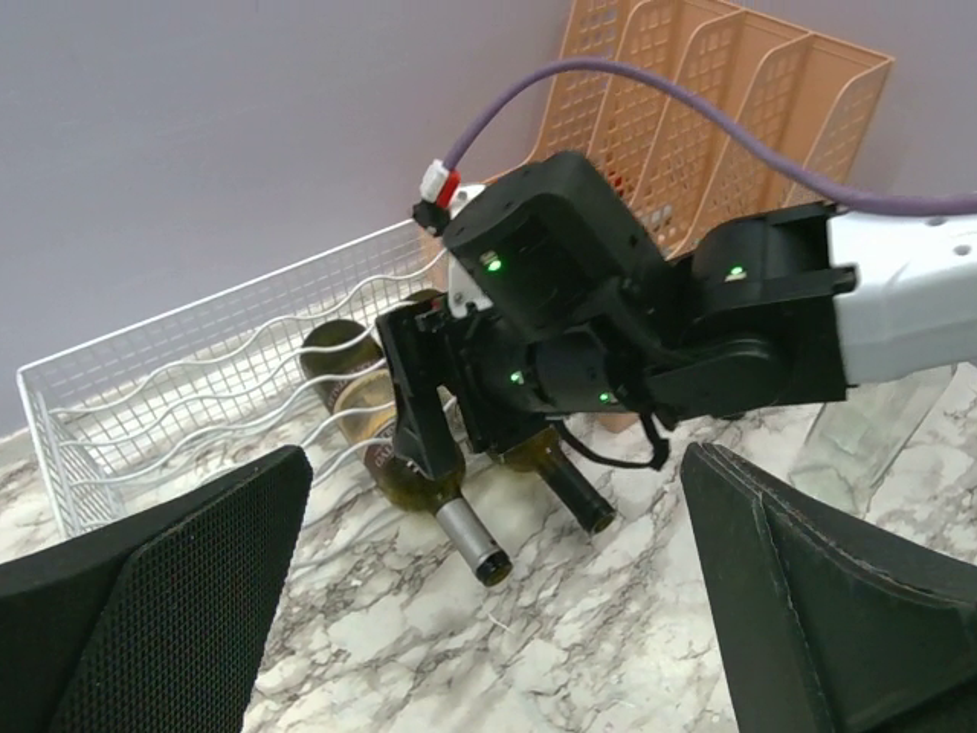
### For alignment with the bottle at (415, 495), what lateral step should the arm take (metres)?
Taken left-right from the claw, the bottle at (415, 495) is located 0.081 m to the left.

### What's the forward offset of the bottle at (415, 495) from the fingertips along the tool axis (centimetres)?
The along-axis distance from the fingertips to the bottle at (415, 495) works out to 18.7 cm.

